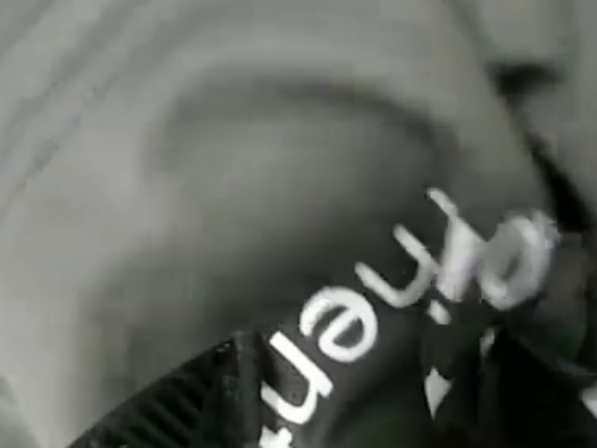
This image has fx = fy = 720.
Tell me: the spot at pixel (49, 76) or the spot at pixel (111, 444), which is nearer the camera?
The spot at pixel (111, 444).

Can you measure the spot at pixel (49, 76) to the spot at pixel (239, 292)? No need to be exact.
0.05 m.

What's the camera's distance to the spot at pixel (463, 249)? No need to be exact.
0.13 m.

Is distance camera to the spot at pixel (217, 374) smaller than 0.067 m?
Nope.

